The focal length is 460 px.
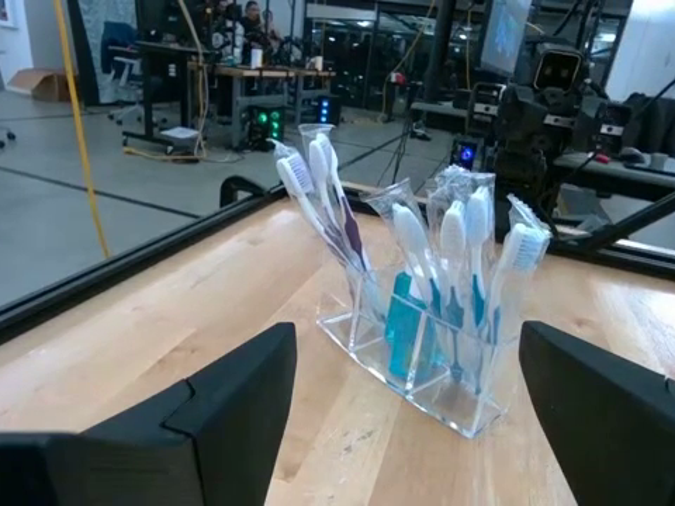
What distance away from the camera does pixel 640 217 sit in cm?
62.7

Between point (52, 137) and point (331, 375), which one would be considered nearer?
point (331, 375)

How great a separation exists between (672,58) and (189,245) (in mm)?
4462

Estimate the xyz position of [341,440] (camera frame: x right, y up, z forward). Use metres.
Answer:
(0.003, -0.127, 0.307)

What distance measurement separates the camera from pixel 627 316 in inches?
19.55

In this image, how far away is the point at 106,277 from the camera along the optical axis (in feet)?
1.495

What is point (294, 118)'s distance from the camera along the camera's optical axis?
4165 millimetres

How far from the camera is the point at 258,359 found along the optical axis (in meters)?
0.084

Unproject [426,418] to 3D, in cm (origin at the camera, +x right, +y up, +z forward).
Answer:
(6.6, -12.3, 33.3)

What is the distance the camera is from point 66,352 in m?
0.365

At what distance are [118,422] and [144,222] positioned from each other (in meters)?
2.566

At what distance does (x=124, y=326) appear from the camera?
0.401 m

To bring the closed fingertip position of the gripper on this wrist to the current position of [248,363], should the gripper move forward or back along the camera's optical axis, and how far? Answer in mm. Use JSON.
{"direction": "back", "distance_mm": 26}

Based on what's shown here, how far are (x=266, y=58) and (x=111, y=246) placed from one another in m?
2.034

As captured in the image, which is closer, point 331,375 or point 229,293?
point 331,375

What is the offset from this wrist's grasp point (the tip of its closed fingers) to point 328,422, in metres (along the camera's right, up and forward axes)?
(-0.023, -0.100, 0.214)

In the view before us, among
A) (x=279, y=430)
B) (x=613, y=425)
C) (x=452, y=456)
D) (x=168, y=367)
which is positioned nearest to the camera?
(x=613, y=425)

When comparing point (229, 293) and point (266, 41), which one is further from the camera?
point (266, 41)

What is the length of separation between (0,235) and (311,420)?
7.907ft

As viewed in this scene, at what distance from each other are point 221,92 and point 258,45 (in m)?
0.588

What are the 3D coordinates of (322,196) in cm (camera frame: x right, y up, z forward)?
(-1.1, 4.5, 36.2)

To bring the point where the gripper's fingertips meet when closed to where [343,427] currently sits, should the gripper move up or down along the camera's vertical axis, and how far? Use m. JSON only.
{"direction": "down", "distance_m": 0.103}

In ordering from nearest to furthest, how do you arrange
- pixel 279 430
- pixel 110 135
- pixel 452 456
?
pixel 279 430
pixel 452 456
pixel 110 135

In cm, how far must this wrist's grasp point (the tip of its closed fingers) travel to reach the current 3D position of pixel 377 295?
27.9

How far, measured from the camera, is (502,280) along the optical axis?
0.280 meters

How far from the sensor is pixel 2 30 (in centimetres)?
429.9

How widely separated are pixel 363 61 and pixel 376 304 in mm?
3973
